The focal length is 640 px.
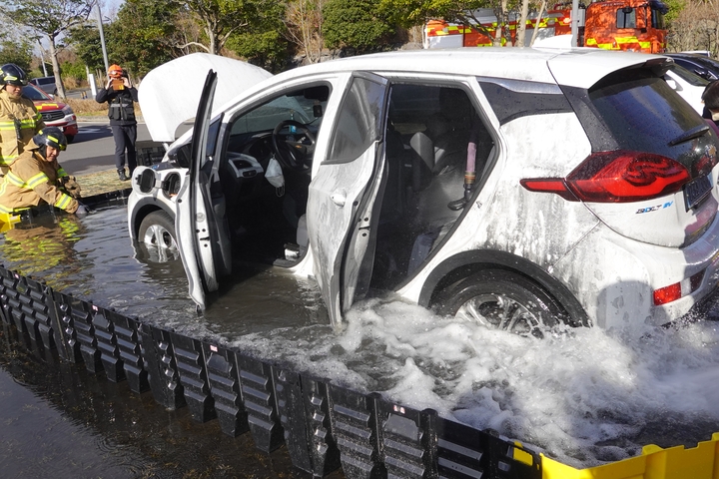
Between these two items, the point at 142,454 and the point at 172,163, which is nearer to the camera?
the point at 142,454

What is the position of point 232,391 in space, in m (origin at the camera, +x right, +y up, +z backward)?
(-0.60, -0.72, -3.02)

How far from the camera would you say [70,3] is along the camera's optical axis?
3628 centimetres

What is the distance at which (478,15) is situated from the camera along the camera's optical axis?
73.5 feet

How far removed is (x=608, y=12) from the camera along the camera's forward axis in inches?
630

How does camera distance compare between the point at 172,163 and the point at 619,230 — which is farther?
the point at 172,163

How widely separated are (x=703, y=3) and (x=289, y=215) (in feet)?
78.9

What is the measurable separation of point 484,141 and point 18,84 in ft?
19.8

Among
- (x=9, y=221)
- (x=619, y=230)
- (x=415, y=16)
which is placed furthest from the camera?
(x=415, y=16)

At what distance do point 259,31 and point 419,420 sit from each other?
28.7m

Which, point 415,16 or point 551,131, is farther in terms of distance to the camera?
point 415,16

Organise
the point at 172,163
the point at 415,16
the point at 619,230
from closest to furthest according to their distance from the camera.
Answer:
the point at 619,230 → the point at 172,163 → the point at 415,16

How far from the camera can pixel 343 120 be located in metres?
3.59

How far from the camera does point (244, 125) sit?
4.59 m

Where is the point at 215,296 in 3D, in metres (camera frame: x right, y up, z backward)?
(-0.96, -0.38, -4.25)

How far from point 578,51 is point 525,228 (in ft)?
3.39

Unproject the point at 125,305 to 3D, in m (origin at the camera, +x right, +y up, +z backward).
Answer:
(-1.58, -0.45, -4.31)

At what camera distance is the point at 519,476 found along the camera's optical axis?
82.8 inches

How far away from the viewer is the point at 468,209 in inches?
124

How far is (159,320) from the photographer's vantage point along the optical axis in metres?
4.02

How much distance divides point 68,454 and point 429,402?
178 centimetres

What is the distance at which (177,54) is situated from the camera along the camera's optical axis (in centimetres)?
3247

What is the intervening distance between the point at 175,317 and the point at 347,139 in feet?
5.29
